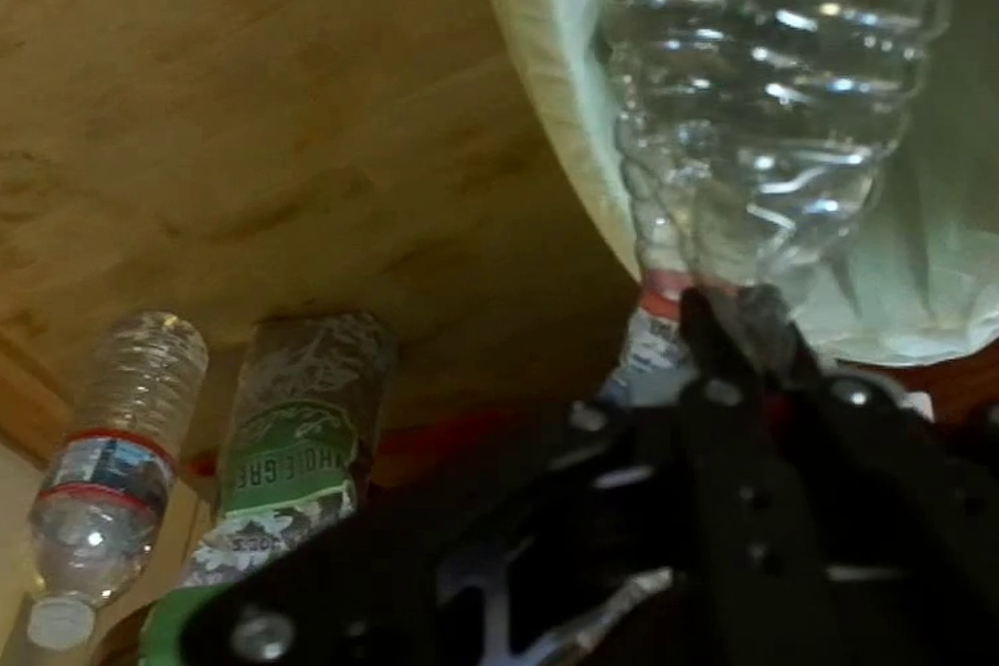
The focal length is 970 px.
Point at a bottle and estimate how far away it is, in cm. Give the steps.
Pixel: (101, 499)
Endpoints: (46, 648), (172, 314)
Size in the image = sqrt((172 - 46)^2 + (648 - 314)^2) = 357 px
Actual size: about 19.6 cm
Depth = focal length * actual size / size in the image = 970 * 19.6 / 357 = 53.3 cm
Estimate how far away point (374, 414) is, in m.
0.573
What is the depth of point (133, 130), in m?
0.513
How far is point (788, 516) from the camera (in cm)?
9.5
